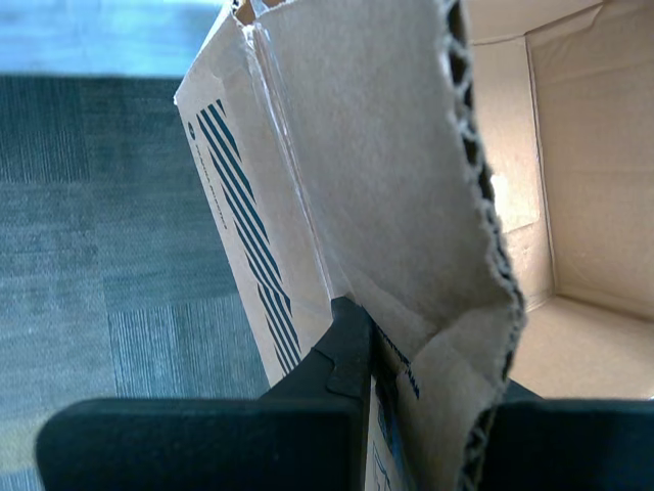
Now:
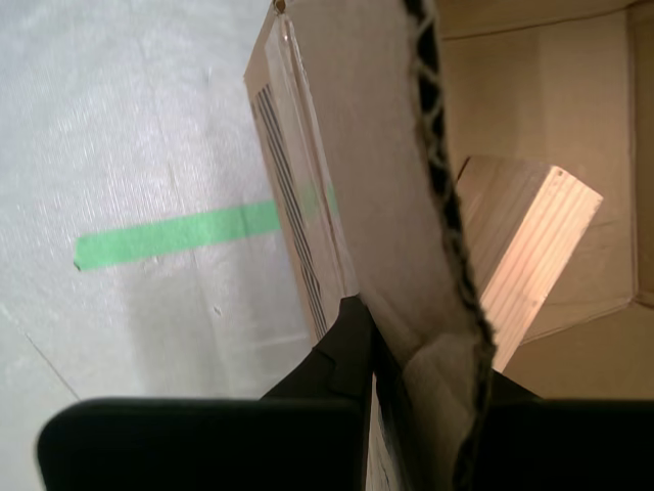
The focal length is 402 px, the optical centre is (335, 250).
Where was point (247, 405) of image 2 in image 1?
on the gripper
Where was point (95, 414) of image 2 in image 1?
on the gripper
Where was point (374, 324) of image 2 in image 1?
on the gripper
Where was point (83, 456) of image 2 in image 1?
on the gripper
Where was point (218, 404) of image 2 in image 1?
on the gripper
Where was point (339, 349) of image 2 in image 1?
on the gripper
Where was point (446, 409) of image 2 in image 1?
on the gripper
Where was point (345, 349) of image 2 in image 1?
on the gripper
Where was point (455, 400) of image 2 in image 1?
on the gripper
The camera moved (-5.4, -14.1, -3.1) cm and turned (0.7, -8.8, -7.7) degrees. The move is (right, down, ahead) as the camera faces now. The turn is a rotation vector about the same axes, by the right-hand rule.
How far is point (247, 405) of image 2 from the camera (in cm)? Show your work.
In image 1: it moves with the camera, so can't triangulate
Depth by eye ≈ 3.3 cm
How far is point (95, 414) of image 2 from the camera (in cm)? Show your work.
In image 1: it moves with the camera, so can't triangulate
Depth by eye ≈ 3.3 cm
